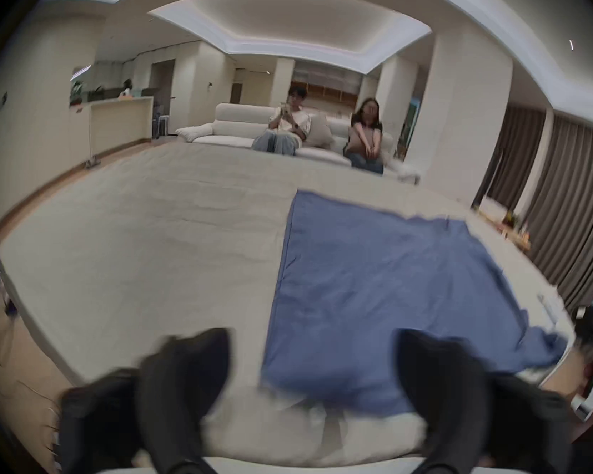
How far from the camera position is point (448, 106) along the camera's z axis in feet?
4.26

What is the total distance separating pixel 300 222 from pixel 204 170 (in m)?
0.42

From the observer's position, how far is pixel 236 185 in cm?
53.1

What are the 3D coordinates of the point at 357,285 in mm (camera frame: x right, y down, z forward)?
(91, 74, 292)

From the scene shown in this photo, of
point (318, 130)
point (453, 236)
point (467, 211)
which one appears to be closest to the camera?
point (453, 236)

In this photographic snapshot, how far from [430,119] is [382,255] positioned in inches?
86.71

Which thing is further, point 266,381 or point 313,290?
point 313,290

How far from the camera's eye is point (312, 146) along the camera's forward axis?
218.0 centimetres

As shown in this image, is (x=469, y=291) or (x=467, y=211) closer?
(x=469, y=291)

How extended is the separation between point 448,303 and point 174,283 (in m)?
0.44

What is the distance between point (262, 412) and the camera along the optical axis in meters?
0.14

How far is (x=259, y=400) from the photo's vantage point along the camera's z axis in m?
0.15

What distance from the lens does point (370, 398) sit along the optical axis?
0.15 metres

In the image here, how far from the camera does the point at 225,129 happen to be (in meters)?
2.24

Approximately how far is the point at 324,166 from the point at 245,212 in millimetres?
651

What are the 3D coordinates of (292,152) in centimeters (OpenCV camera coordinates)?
(-4.5, -77.0, 174.7)

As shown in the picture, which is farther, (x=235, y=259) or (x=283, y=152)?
(x=283, y=152)

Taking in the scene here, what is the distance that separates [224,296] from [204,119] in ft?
19.25

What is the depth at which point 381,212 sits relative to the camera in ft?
1.79

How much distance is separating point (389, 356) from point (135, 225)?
1.525 feet

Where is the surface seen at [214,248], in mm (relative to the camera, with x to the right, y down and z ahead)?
(-131, 18, 308)

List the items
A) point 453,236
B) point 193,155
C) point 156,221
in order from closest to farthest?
point 156,221
point 453,236
point 193,155

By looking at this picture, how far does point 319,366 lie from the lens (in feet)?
0.60
